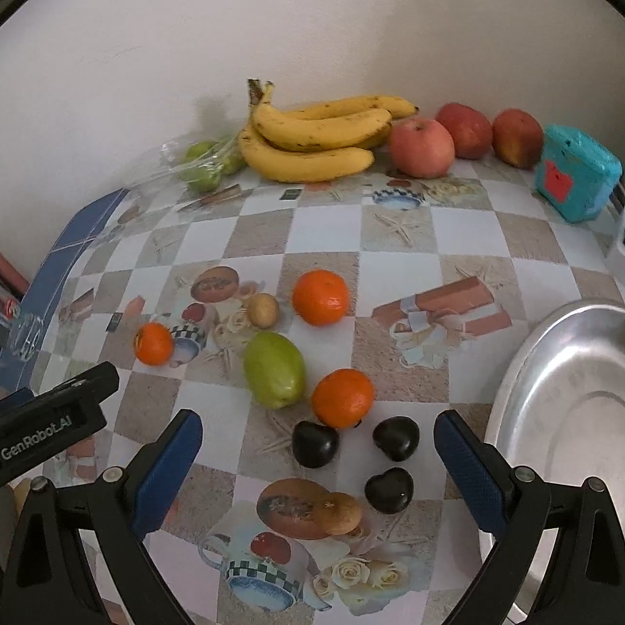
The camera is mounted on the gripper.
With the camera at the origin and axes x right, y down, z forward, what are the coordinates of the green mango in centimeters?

[-2.4, 2.4, 17.0]

